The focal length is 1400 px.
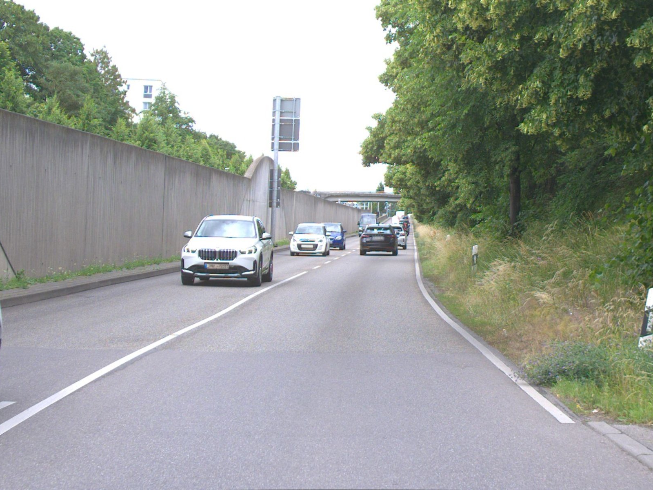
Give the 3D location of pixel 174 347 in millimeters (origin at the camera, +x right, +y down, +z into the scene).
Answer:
(-1801, 1206, 16593)

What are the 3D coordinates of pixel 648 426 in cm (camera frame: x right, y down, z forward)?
(248, 139, 1077)

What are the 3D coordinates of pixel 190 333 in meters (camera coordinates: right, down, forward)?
(-1.81, 1.18, 18.65)

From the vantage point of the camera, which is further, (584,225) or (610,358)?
(584,225)

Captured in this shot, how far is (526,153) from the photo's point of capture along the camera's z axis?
35.3 meters

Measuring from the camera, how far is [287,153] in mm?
74004

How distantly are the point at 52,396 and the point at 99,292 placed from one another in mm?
15449

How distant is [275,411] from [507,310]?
12003mm

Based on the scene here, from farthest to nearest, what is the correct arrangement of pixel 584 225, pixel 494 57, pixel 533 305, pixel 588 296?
pixel 584 225 → pixel 533 305 → pixel 588 296 → pixel 494 57

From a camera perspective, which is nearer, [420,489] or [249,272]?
[420,489]

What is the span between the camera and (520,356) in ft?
51.4

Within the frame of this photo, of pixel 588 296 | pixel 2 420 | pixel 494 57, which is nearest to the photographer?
pixel 2 420

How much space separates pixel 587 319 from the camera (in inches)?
678

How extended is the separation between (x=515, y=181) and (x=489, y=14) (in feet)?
70.5

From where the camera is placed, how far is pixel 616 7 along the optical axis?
577 inches

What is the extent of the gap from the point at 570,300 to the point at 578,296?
0.22 m

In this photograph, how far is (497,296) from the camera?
2430cm

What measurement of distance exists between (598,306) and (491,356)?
11.7ft

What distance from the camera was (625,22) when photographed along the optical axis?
15168 mm

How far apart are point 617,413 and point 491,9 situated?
23.2 feet

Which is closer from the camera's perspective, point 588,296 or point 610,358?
point 610,358

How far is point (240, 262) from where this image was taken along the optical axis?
32287 mm

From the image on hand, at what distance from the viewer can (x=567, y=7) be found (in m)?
16.6
